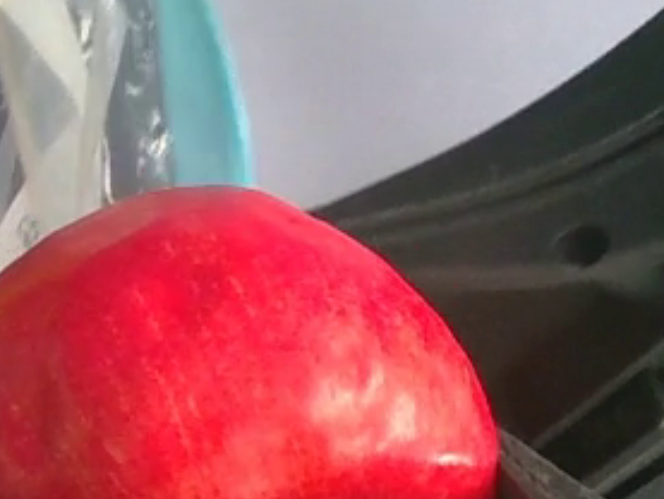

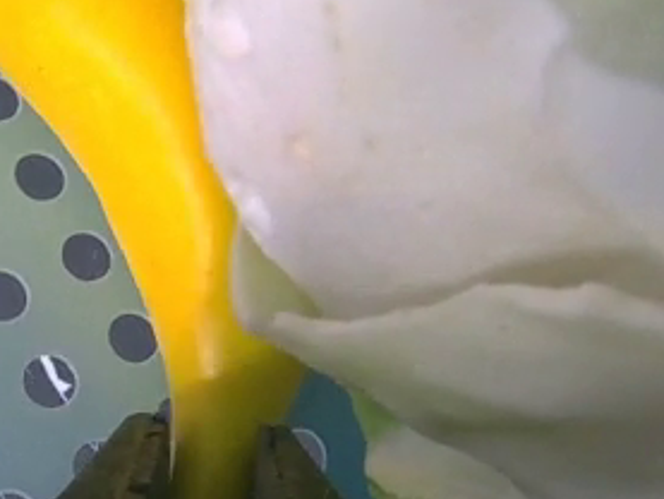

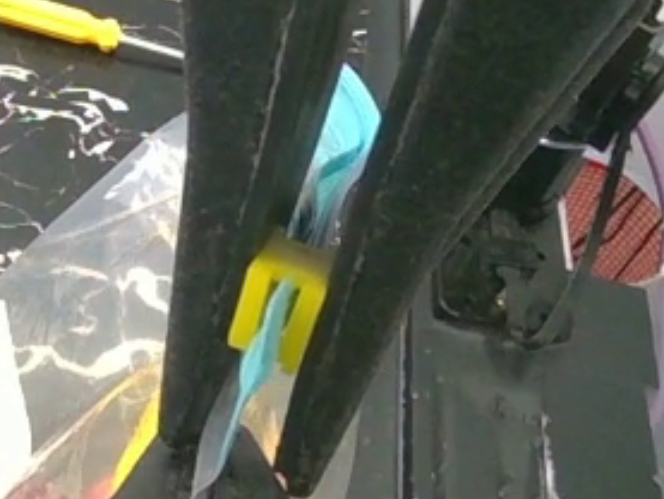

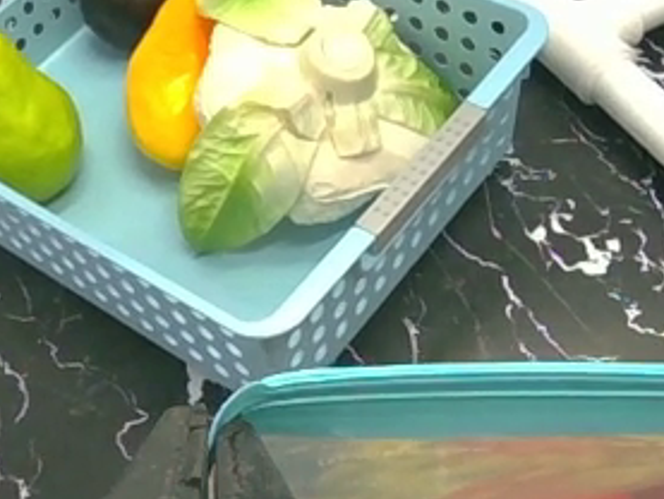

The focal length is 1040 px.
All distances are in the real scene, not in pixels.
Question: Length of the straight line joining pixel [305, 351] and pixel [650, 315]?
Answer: Around 0.158 meters, point to point.

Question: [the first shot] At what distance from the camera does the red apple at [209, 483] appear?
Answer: Around 0.101 meters.

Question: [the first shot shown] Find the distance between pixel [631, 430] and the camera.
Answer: I'd say 0.188 meters.

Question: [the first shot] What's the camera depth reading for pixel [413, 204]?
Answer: Close to 0.185 meters.

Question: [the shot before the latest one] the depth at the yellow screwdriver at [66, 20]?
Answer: 0.555 meters from the camera.

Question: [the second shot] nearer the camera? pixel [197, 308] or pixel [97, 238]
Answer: It looks like pixel [197, 308] is nearer.

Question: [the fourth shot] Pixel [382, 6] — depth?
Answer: I'd say 0.528 meters.

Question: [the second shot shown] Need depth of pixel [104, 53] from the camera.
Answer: 0.131 meters or so.

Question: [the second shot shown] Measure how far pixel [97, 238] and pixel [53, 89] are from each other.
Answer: I'd say 0.028 meters.

